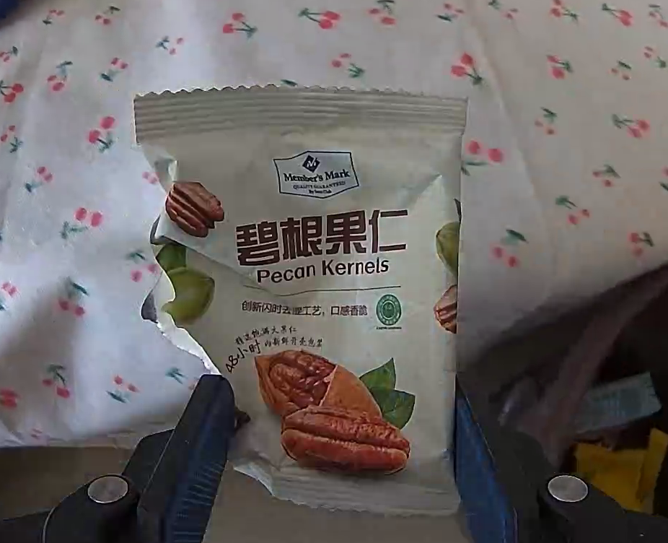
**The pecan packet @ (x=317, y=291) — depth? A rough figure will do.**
I'd estimate 11 cm.

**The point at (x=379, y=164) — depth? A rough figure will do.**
I'd estimate 11 cm.

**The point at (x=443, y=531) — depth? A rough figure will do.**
I'd estimate 44 cm.

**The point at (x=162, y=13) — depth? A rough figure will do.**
I'd estimate 21 cm.

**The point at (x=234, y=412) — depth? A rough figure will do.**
I'd estimate 11 cm.

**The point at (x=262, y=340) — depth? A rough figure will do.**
I'd estimate 11 cm.

